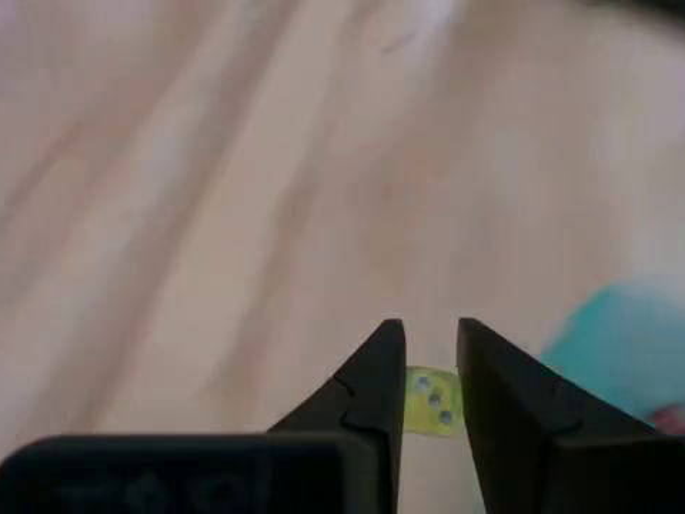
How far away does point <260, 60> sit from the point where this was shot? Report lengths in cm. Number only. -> 27.0
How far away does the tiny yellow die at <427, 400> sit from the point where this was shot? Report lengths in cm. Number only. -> 18.3
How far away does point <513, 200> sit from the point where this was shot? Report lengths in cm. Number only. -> 24.8
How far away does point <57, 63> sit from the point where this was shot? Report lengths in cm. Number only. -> 24.3
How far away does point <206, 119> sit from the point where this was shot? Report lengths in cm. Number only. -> 24.1
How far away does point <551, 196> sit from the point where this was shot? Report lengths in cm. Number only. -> 25.4
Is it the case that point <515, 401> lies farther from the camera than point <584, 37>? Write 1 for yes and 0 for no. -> 0
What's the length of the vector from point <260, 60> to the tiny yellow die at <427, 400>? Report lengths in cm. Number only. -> 20.7
